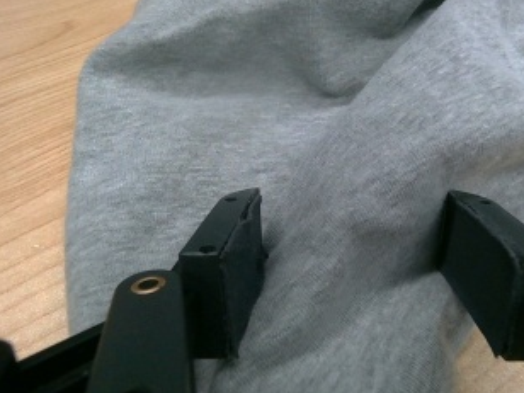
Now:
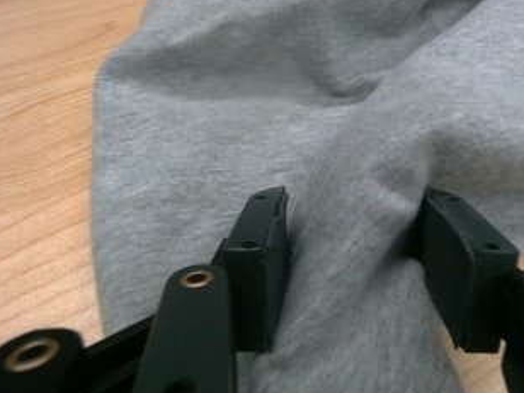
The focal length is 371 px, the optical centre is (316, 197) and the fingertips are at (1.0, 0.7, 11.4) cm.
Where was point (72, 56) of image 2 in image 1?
[30, 58]
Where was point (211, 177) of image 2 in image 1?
[191, 176]
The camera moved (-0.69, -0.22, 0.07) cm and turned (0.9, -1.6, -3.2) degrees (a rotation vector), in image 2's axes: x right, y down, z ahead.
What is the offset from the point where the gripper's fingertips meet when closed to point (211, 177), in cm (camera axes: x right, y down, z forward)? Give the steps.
In image 1: (191, 176)
Lens distortion: small
Without the rotation = (191, 176) rotated by (-0.9, 1.6, 3.2) degrees = (204, 175)
Disparity in x = 204 - 211 = -7 px, too small to triangulate
Depth ≈ 10.6 cm
Right of the camera = (x - centre x) * depth / focal length = (211 - 316) * 10.6 / 371 = -3.0 cm
Down from the camera = (y - centre y) * depth / focal length = (177 - 197) * 10.6 / 371 = -0.6 cm
From the fingertips = (right, down, depth) - fingertips = (-3.0, -0.6, 10.6) - (1.0, 0.7, 11.4) = (-4.0, -1.3, -0.8) cm
Between the fingers? maybe
